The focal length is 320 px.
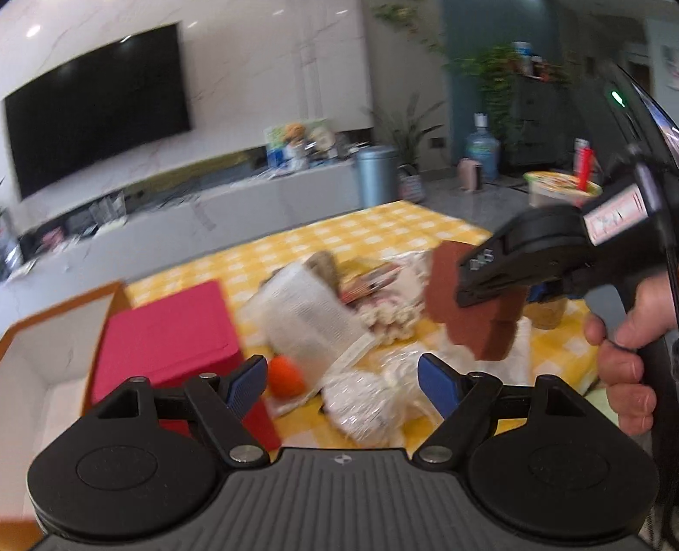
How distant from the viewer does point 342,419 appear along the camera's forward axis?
203 mm

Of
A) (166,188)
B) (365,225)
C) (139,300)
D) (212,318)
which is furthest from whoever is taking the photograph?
(166,188)

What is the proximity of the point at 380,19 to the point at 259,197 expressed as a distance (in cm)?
145.1

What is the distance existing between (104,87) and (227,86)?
68.7cm

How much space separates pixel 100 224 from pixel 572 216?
74.70 inches

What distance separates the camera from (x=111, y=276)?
135.1 centimetres

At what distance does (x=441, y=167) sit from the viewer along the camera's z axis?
90.22 inches

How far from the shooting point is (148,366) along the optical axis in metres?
0.157

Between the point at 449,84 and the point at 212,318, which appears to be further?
the point at 449,84

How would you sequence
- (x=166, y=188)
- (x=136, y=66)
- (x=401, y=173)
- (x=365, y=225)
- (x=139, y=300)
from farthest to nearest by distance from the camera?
(x=401, y=173)
(x=166, y=188)
(x=136, y=66)
(x=365, y=225)
(x=139, y=300)

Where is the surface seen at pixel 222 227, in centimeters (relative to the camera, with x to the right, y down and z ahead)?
(-58.4, -24.2, 154.6)

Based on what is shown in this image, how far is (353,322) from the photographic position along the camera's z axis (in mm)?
280

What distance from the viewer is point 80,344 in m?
0.288

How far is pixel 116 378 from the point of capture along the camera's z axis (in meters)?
0.148

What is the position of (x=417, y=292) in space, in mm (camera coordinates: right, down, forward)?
(89, 20, 360)

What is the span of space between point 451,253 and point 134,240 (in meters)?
1.561

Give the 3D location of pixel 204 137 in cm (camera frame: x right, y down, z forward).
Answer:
(-72.8, -75.0, 152.8)

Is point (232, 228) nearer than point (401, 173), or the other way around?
point (232, 228)

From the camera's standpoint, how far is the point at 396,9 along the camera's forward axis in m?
1.613

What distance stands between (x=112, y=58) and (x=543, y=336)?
6.311 feet

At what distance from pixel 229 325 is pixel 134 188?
1.712 m

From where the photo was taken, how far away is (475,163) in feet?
6.261

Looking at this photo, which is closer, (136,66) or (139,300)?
(139,300)
